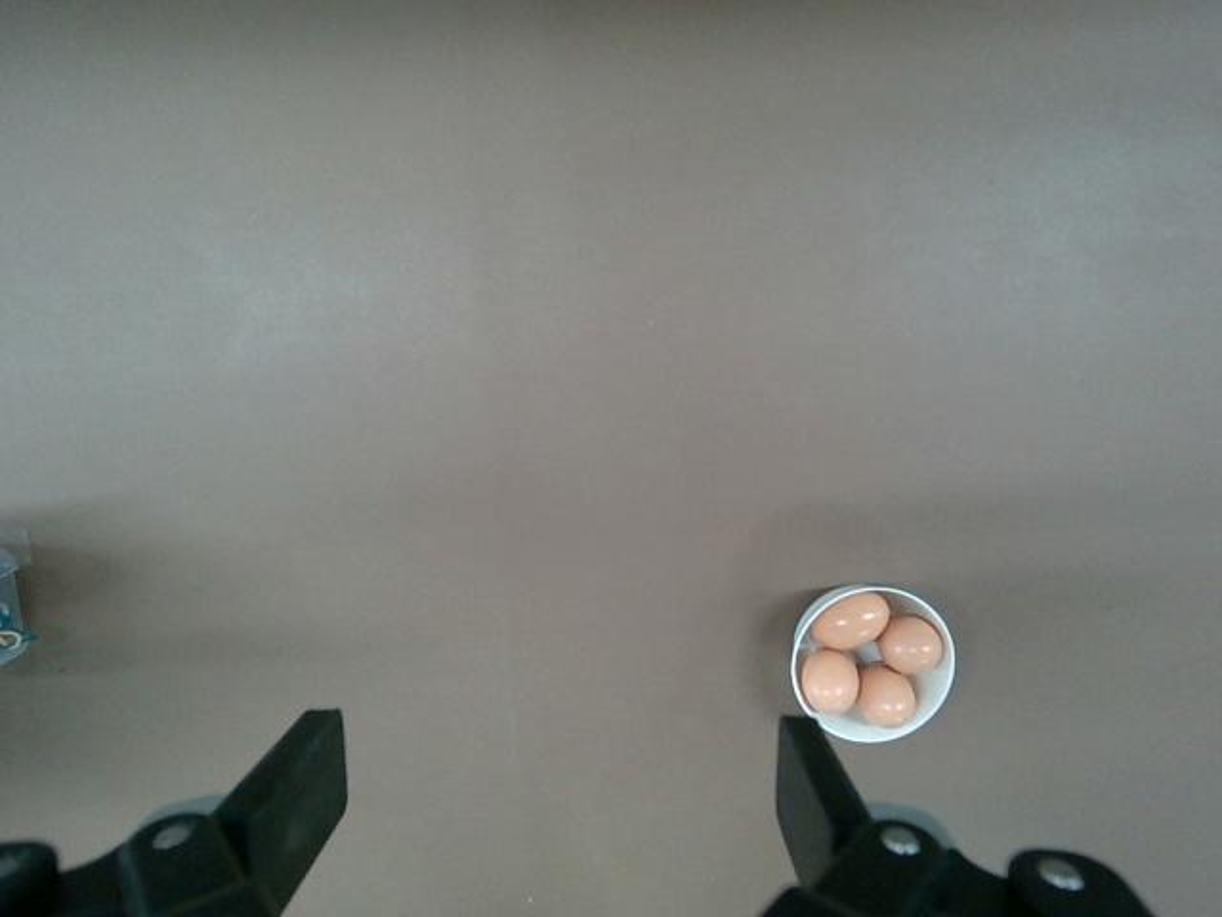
Give your best guess for how wide the orange-brown egg seen at (888,698) is.
Answer:
Approximately 37 millimetres
